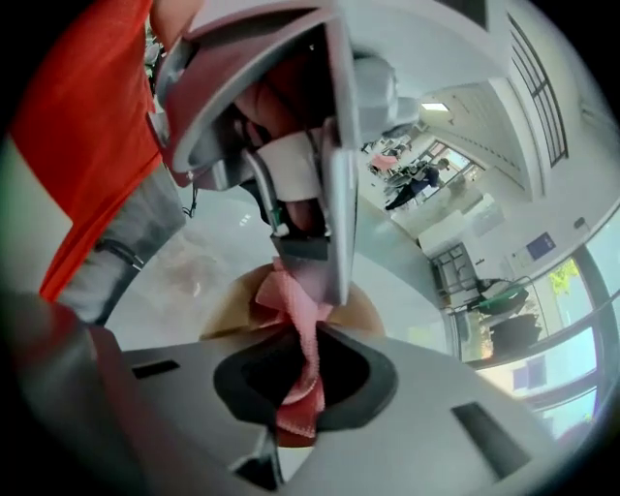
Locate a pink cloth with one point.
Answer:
[294, 302]

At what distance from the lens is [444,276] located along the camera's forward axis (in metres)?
2.08

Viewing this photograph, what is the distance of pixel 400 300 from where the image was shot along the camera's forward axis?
0.25 metres

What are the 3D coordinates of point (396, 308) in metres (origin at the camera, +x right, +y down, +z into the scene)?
(0.159, 0.111, 0.239)

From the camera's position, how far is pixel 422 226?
2770 millimetres

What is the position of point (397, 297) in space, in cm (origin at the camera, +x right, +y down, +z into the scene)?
(16.9, 9.6, 25.4)

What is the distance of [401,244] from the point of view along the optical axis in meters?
2.22

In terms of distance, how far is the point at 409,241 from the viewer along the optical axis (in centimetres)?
242.8

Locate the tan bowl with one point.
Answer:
(225, 308)

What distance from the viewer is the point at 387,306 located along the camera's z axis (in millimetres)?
230

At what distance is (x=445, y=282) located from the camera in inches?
77.68

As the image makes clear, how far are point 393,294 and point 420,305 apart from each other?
0.379 feet

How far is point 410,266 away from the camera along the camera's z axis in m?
1.97
